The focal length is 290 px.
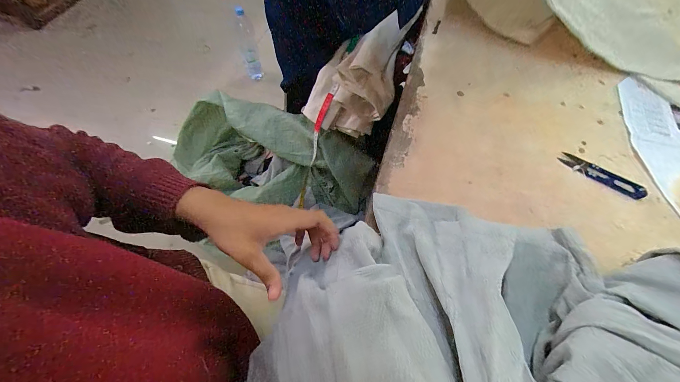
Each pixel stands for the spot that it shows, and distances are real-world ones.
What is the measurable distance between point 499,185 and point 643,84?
35.7 centimetres

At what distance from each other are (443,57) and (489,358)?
466 millimetres

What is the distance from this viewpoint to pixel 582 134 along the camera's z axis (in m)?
0.425

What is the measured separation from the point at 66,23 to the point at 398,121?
2.059 meters

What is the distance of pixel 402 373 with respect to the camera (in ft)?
0.664

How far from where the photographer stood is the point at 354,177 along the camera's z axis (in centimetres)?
78.9

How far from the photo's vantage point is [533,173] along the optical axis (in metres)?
0.389

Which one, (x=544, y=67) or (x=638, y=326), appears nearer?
(x=638, y=326)

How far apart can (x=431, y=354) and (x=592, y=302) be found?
0.171m

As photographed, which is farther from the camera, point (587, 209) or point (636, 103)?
point (636, 103)

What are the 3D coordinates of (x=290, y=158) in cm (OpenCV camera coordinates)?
(-13.5, -8.8, 78.2)

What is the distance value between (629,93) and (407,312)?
54.7 cm

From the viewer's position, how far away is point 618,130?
431 millimetres

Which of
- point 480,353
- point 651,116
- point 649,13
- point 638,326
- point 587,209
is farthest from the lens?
point 649,13

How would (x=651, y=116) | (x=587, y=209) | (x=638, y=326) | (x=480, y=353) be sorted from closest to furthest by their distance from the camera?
(x=480, y=353) < (x=638, y=326) < (x=587, y=209) < (x=651, y=116)

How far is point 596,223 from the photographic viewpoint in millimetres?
356

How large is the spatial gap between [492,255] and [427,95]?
0.905ft

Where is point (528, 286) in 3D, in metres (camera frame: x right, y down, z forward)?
(0.199, 0.101, 0.302)

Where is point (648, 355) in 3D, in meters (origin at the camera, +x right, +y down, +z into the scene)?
(0.246, 0.131, 0.228)

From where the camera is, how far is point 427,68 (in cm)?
48.9

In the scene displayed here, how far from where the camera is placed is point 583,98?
0.460 metres

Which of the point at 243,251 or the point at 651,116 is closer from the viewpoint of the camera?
the point at 243,251

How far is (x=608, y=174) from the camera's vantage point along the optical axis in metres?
0.389
